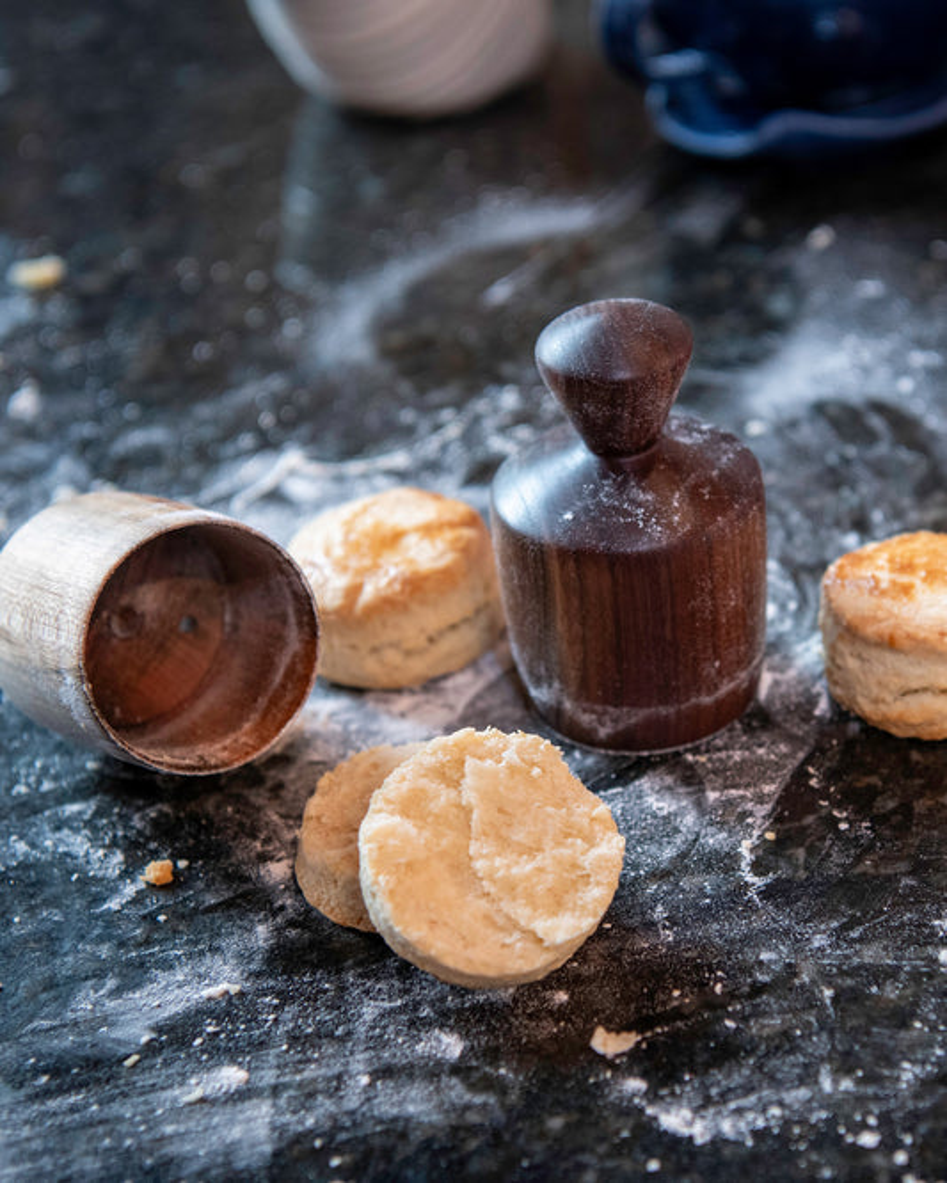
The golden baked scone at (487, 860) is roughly 6.0 cm across.
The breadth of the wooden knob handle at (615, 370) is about 3.7 cm.
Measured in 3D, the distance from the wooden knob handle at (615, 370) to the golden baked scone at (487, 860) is 11.9 cm.
